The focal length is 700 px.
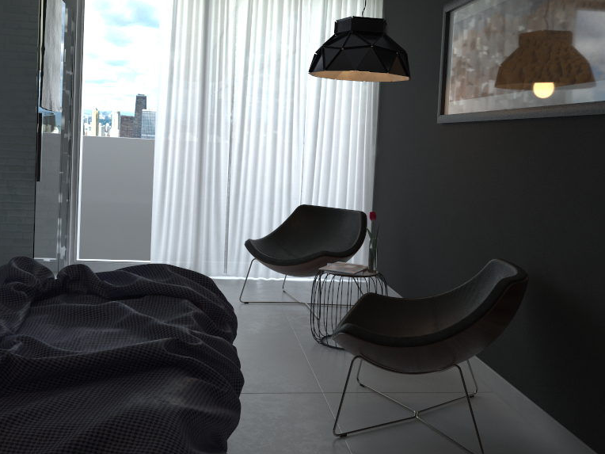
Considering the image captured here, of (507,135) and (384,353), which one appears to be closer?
(384,353)

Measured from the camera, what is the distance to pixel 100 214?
19.1ft

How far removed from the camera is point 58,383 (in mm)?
1886

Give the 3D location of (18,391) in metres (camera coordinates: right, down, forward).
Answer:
(-0.73, 0.42, 1.85)

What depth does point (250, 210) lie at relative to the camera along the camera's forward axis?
583 cm

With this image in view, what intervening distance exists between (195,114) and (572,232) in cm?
364

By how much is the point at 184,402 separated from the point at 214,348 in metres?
0.51

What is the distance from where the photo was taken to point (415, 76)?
490cm

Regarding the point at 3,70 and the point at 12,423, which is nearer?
the point at 12,423

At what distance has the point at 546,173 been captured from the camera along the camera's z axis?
9.84 feet

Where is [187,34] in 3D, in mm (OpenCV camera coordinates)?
(-929, -1551, 5577)

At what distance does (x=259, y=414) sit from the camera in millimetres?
3049

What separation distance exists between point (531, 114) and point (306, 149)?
2.97 meters

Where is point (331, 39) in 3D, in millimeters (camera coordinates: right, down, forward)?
(165, -1073, 3947)

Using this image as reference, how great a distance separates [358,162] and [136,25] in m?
2.15

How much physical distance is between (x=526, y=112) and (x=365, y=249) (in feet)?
10.0

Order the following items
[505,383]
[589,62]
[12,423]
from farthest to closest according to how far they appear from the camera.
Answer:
1. [505,383]
2. [589,62]
3. [12,423]

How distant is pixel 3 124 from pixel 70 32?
131 centimetres

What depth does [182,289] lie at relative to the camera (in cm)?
256

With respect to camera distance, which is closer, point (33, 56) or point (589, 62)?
point (589, 62)

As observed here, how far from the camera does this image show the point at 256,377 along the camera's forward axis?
351 centimetres

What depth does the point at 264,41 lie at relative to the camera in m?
5.65

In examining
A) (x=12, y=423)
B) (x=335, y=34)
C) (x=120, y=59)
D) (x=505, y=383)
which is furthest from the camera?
(x=120, y=59)
